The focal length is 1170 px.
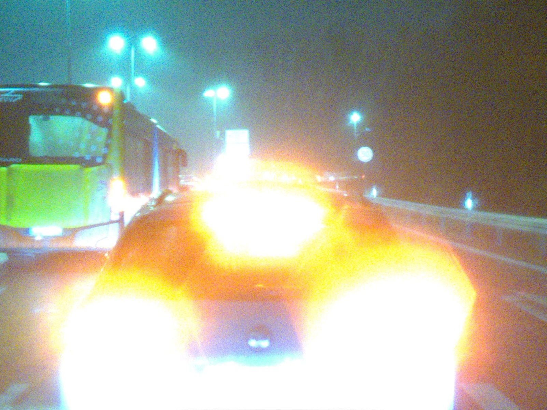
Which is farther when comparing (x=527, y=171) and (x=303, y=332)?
(x=527, y=171)

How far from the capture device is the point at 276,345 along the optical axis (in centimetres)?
468

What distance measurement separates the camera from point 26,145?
61.2 ft

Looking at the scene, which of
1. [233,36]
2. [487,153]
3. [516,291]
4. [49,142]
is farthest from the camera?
[487,153]

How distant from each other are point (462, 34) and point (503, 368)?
40900 millimetres

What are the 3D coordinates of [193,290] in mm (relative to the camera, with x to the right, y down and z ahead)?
(-326, 346, 4760)

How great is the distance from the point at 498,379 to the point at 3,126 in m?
11.6

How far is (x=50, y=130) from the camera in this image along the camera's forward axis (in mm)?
18660

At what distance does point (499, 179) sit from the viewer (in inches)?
1845

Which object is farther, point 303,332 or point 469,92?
point 469,92

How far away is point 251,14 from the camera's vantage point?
4.65 meters

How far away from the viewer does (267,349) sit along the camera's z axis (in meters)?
4.66

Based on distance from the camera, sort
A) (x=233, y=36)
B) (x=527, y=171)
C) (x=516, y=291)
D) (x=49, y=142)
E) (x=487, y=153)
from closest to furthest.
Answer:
(x=233, y=36) < (x=516, y=291) < (x=49, y=142) < (x=527, y=171) < (x=487, y=153)

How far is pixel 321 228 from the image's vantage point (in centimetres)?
507

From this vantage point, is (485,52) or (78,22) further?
(485,52)

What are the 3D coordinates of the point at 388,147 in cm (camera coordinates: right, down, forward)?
(596, -298, 6062)

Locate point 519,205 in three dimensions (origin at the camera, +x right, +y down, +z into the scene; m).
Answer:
(9.51, 0.02, 45.38)

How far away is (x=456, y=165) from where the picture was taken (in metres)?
56.3

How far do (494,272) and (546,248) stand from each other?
670cm

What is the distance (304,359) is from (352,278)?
893 millimetres

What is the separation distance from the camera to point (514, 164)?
47593 mm

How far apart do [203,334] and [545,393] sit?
15.4ft

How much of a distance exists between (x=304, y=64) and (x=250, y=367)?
123 cm
